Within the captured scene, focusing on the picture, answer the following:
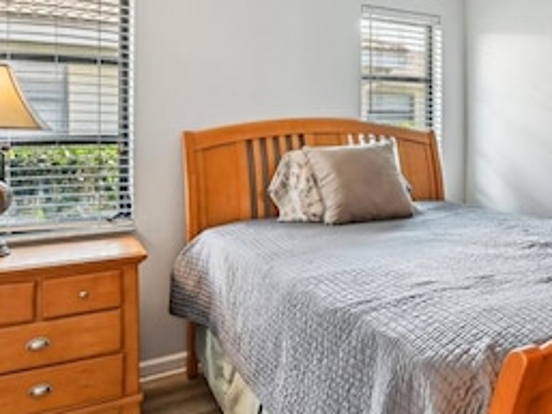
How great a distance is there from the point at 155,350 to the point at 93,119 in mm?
1188

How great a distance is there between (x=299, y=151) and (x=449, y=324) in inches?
72.5

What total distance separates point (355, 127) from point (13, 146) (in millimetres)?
1708

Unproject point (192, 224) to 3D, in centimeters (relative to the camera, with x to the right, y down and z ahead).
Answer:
(-38, 7, 315)

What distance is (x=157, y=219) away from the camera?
325 cm

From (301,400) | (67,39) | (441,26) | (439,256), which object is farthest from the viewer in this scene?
(441,26)

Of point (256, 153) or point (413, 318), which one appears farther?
point (256, 153)

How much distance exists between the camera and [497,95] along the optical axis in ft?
12.1

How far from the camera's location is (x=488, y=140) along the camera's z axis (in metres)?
3.81

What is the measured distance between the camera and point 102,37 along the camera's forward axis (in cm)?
309

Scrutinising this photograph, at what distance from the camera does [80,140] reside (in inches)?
122

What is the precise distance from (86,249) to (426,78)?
238cm

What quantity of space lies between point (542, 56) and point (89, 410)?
9.61 ft

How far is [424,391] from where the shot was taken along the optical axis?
1.25 meters

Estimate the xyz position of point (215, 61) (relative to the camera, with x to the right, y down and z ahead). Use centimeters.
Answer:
(-30, -80, 326)

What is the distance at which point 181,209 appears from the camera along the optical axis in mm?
3283

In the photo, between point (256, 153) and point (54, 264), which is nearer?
point (54, 264)

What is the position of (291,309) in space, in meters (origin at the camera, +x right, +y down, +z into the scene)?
(0.07, 0.31, 1.92)

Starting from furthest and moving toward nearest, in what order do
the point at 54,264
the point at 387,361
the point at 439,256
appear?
the point at 54,264 > the point at 439,256 > the point at 387,361

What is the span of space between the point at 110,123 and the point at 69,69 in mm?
308

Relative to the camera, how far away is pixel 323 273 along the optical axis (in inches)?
78.2

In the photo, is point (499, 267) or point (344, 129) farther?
point (344, 129)

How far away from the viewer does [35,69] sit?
3.01 meters
